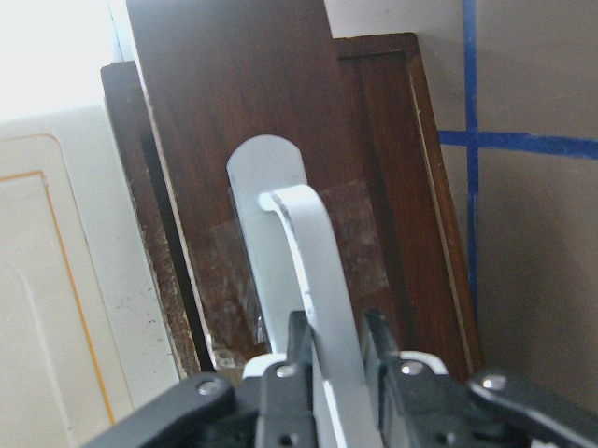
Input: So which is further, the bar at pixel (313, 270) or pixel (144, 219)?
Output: Pixel (144, 219).
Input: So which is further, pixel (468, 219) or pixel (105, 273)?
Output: Pixel (468, 219).
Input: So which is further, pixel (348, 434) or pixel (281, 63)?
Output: Pixel (281, 63).
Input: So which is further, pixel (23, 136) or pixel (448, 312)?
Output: Pixel (448, 312).
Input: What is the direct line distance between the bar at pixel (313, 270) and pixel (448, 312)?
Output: 203 mm.
